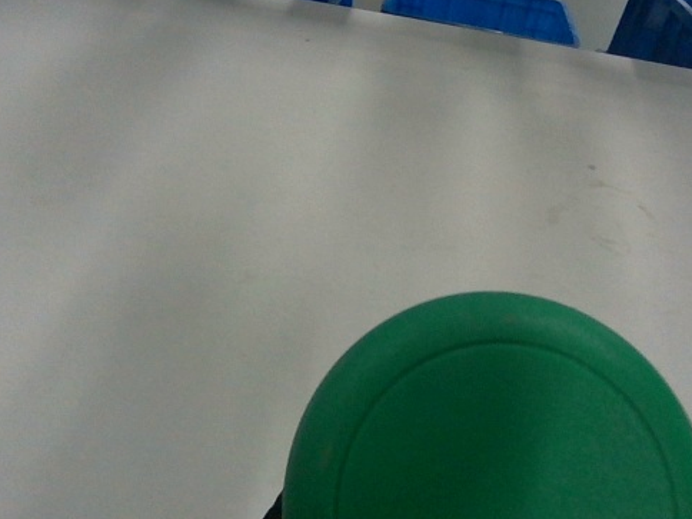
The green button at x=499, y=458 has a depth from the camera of 2.6 in.
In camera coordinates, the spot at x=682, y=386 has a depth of 11.7 in.
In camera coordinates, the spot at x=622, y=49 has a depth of 37.0 in.
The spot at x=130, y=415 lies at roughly 10.6 in from the camera.
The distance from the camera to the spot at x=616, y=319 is 12.8 in.
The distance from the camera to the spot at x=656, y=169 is 16.4 in.
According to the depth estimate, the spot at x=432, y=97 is 17.9 in from the camera.
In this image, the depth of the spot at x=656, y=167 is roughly 16.5 in.
